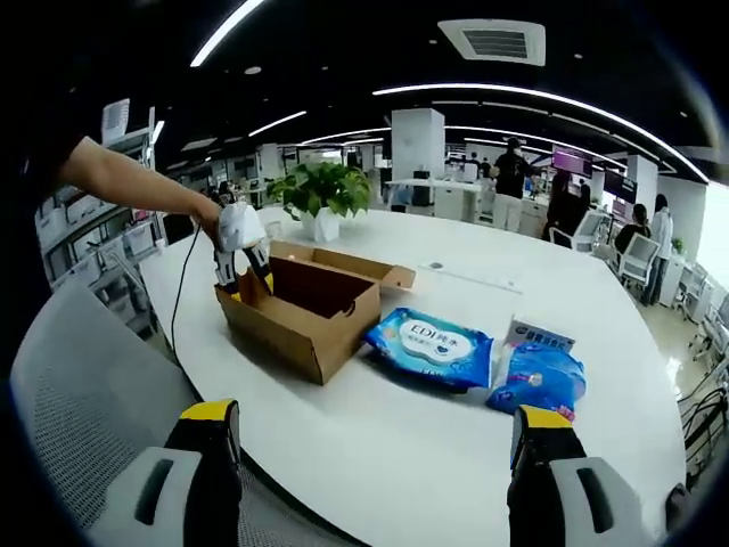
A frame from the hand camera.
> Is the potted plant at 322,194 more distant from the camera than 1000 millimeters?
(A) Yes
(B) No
(B) No
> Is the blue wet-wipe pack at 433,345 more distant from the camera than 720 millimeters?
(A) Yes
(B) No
(B) No
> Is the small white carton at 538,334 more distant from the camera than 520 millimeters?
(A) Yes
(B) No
(B) No
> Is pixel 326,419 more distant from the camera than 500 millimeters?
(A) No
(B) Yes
(A) No
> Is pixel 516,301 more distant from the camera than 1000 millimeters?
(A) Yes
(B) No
(B) No
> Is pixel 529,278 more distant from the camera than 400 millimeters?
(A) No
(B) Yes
(B) Yes
